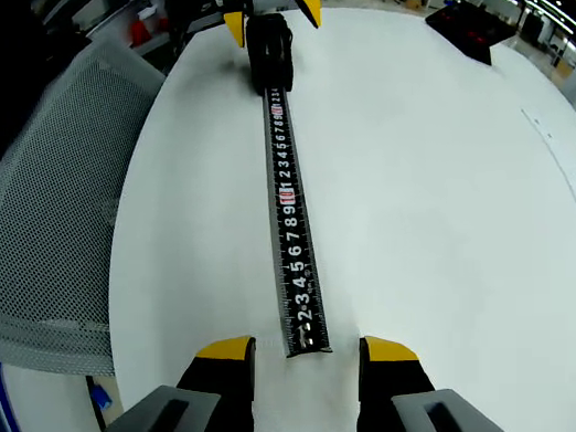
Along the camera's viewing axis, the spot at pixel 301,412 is 4.3 in out.
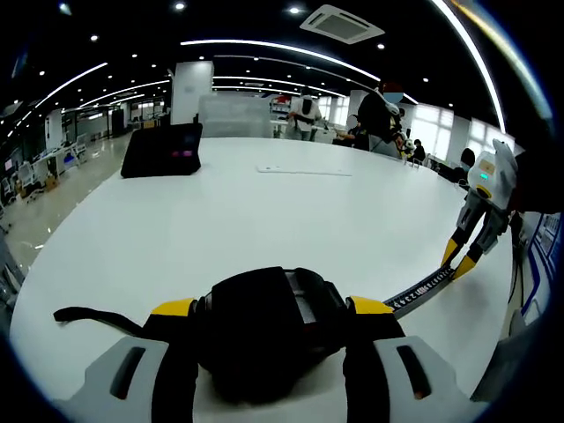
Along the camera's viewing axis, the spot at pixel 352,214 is 12.8 in out.
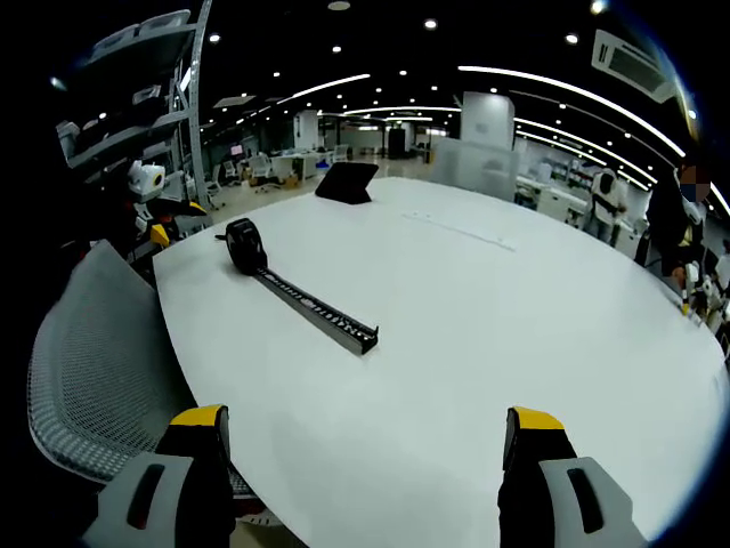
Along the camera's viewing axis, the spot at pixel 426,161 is 196.1 in out.
